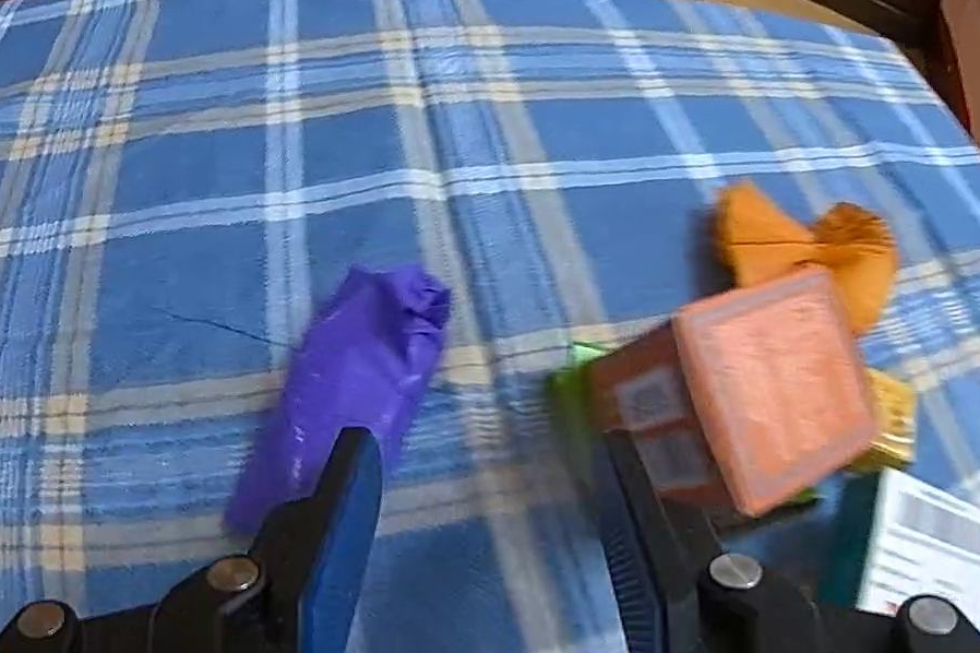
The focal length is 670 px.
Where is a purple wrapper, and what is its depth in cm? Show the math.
Pixel: (367, 358)
Endpoints: (285, 380), (406, 431)
Apparent size = sqrt((406 - 285)^2 + (431 - 380)^2) = 131 px
Real size ≈ 3.1 cm
Distance = focal length * real size / apparent size = 670 * 3.1 / 131 = 15.9 cm
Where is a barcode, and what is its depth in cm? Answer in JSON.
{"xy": [918, 515], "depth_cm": 13.2}
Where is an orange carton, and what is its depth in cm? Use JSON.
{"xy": [742, 402], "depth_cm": 12.3}
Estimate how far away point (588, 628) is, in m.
0.141
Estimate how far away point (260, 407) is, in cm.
16.5
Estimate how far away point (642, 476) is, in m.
0.102
